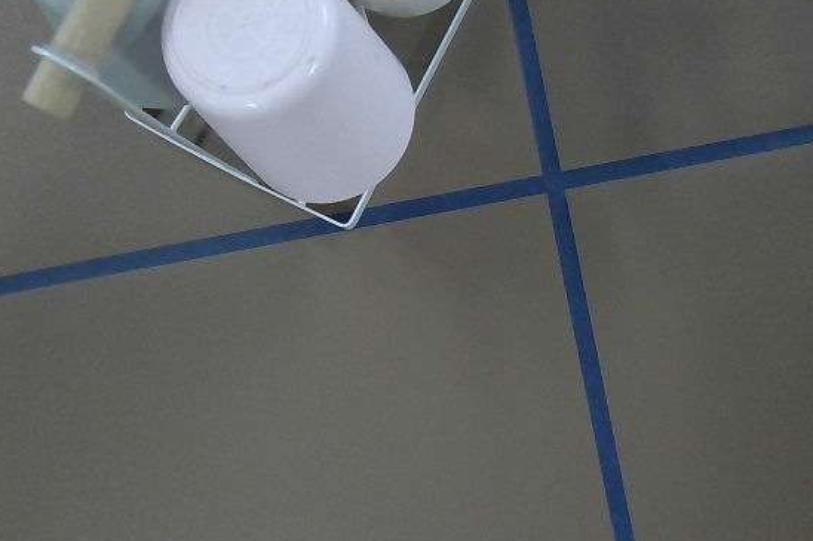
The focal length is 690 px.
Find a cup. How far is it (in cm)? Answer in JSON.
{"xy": [288, 73], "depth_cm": 20.8}
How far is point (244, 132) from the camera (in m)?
0.22
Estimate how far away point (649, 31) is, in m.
0.37
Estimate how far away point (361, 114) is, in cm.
24.1
